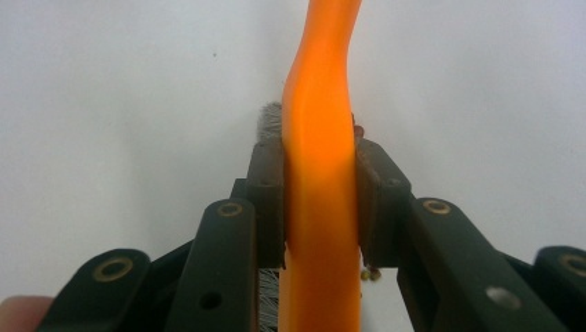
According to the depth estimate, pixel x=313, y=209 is 86 millimeters from the camera.
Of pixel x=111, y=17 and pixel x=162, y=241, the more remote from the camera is pixel x=111, y=17.
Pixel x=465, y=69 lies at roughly 165 millimeters from the camera.
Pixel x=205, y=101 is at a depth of 167 millimeters.
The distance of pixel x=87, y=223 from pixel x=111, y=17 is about 123 millimeters.
